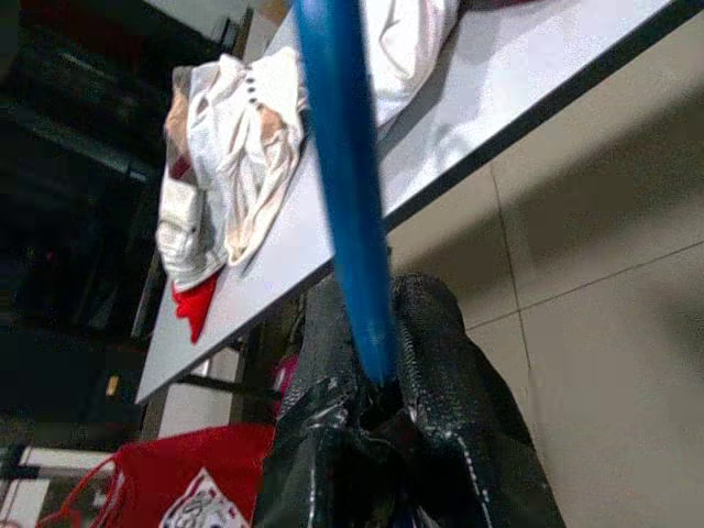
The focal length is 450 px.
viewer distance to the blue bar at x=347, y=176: 2.1 inches.
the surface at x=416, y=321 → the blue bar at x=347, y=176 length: 1.1 inches.
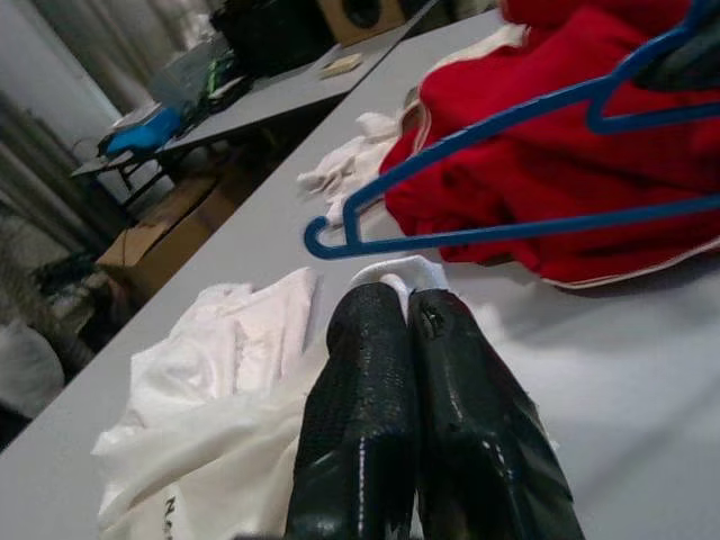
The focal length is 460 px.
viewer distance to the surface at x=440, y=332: 2.9 inches.
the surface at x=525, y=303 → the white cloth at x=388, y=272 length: 9.2 inches.
